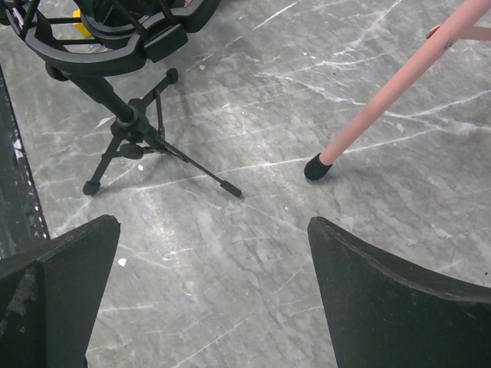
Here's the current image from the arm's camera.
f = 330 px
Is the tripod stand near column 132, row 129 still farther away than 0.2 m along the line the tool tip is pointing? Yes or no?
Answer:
no
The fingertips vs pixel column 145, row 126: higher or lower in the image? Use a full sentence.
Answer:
The fingertips are lower in the image.
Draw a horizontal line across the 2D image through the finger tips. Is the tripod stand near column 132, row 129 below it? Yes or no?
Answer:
No.
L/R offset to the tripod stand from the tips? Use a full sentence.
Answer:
The left-right offset of the tripod stand with respect to the end effector is 0.077 m to the left.
